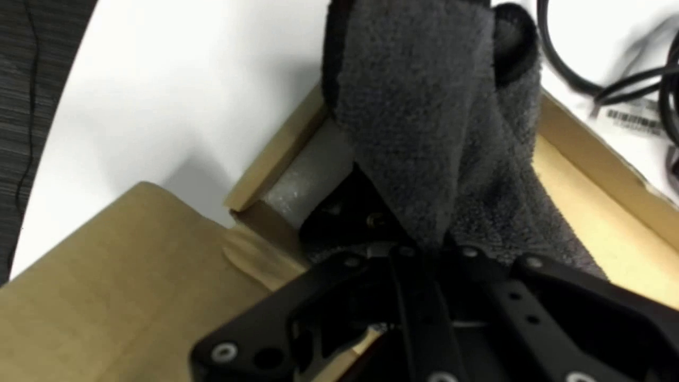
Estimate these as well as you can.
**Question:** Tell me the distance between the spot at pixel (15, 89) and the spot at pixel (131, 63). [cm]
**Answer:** Approximately 121.3 cm.

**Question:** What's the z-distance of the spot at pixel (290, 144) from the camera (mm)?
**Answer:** Maybe 183 mm.

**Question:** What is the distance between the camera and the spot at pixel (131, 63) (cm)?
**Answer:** 20.0 cm or so.

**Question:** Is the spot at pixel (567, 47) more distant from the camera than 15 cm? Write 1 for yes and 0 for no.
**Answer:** 1

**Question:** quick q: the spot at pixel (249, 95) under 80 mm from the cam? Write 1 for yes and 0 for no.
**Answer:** 0

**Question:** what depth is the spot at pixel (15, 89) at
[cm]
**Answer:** I'd say 108.6 cm.

